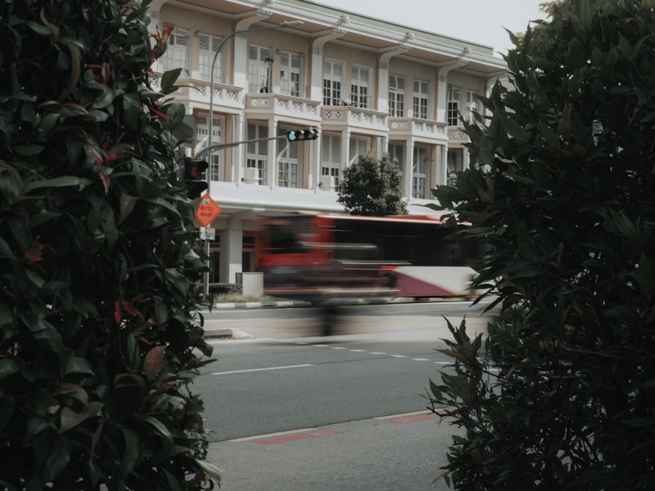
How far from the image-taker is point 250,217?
4230 cm

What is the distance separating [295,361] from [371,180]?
2739 centimetres

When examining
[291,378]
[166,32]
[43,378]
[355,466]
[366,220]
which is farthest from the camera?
[366,220]

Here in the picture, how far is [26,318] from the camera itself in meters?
2.14

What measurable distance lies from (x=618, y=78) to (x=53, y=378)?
246 centimetres

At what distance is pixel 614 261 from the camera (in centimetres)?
331

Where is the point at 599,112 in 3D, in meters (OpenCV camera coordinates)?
(1.08, -0.53, 3.55)

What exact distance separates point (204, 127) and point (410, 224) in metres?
15.3

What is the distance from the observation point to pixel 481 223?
3628 millimetres

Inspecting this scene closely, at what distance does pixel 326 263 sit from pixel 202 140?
16.9m

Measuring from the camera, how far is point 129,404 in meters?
2.33

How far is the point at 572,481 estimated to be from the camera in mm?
3462

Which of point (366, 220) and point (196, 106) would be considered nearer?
point (366, 220)

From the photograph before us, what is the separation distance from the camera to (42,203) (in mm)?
2197

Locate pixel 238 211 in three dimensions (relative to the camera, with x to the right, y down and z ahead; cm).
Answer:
(-417, -159, 4180)

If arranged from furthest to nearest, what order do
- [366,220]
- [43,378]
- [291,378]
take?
[366,220], [291,378], [43,378]

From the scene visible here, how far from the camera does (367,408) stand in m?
9.65

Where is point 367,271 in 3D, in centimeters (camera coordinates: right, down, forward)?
(115, 75, 2584)

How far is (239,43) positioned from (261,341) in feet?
90.8

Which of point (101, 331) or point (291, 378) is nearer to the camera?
point (101, 331)

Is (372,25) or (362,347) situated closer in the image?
(362,347)

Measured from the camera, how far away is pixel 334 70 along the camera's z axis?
4631 cm

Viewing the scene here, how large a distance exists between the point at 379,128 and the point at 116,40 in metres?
44.8
